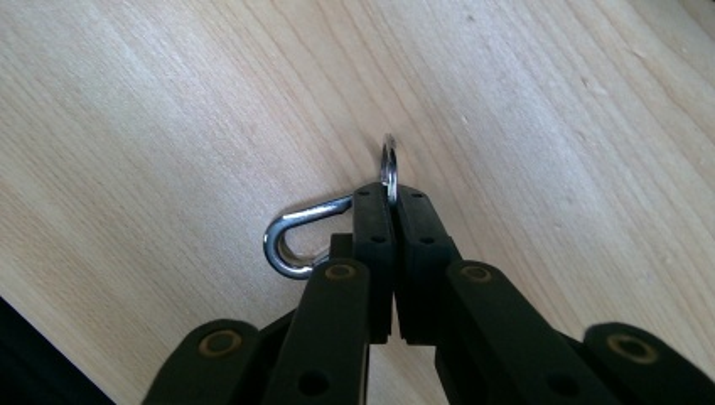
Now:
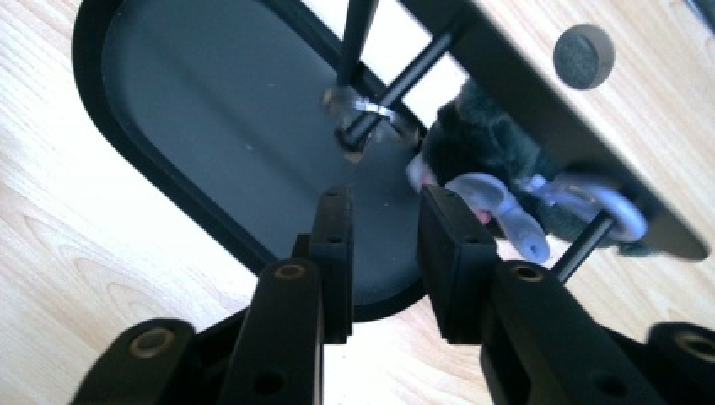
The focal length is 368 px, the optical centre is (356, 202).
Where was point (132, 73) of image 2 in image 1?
out of view
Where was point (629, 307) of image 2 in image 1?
out of view
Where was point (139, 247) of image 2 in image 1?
out of view
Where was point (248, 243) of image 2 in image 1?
out of view
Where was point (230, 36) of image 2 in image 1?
out of view
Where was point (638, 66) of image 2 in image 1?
out of view
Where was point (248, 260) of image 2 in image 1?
out of view
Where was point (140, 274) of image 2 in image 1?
out of view
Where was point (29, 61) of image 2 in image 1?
out of view
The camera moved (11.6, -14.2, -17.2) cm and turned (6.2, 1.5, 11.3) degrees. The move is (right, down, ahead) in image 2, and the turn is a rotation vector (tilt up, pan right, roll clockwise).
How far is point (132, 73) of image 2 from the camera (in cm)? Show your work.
Match in image 1: out of view, so can't triangulate
Depth ≈ 26.0 cm
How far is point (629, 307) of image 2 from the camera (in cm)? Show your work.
Match in image 1: out of view, so can't triangulate
Depth ≈ 30.5 cm
